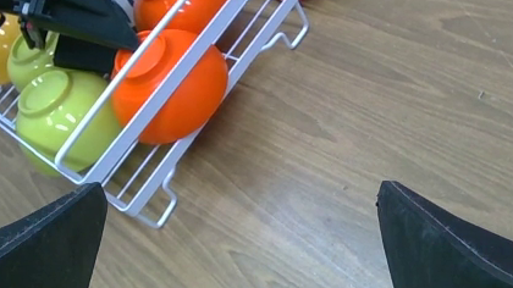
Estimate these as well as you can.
- which direction does the lime green bowl at (58,98) need to be dragged to reach the orange bowl at (199,94), right or left?
- right
- Does a 15 cm forward stroke of the gripper carry the fingertips past the orange bowl at (199,94)?
- nope
- Is 10 cm of forward travel too little to carry the fingertips to the point where they line up with the lime green bowl at (58,98)?
- yep
